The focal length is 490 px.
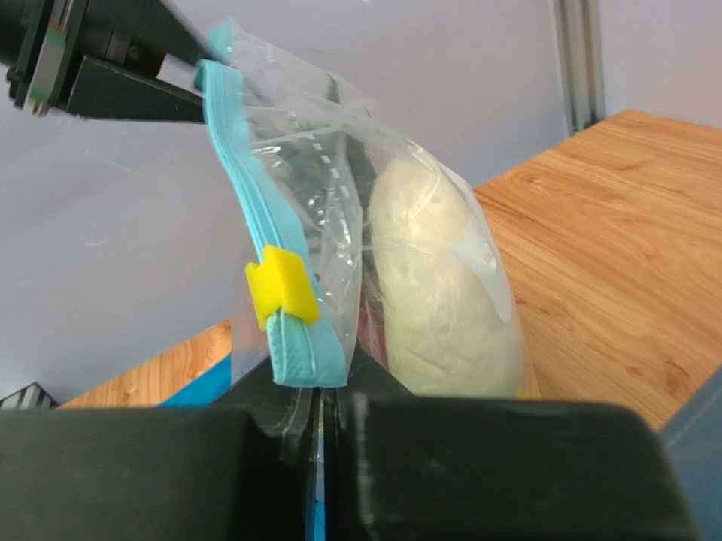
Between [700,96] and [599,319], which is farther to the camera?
[700,96]

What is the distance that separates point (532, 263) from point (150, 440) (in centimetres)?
41.7

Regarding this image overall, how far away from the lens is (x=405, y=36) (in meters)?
0.50

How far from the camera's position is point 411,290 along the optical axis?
0.516 feet

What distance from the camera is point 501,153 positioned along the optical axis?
0.60m

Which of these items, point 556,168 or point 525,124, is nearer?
point 556,168

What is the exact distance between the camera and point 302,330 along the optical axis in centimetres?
9.1

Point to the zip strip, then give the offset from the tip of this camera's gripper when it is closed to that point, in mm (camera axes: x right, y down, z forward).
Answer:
(259, 195), offset (-9, -34, -41)

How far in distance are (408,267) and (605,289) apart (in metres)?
0.27

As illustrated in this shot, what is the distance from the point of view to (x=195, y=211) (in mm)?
504

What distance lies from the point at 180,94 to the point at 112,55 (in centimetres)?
2.8

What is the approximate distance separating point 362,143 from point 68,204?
0.42 m

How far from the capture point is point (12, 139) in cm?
41.5

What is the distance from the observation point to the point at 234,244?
1.755ft

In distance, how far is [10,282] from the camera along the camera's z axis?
0.47 m

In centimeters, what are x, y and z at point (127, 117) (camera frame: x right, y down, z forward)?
(-9.4, -6.1, 18.6)

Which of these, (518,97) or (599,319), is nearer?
(599,319)

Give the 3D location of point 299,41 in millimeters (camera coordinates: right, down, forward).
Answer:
(-60, -223, 465)
